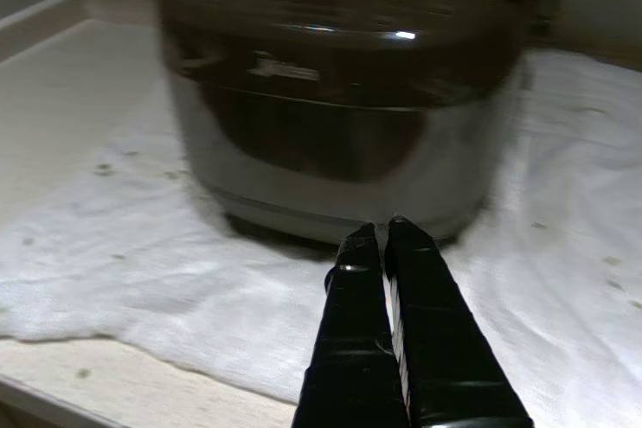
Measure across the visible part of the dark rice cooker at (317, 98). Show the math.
True size ≈ 21.4 cm
Endpoints: (172, 98), (500, 98)
Size in the image = 500 − 172 = 328 px
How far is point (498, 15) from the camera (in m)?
0.320
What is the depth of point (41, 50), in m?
0.790
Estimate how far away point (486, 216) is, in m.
0.456
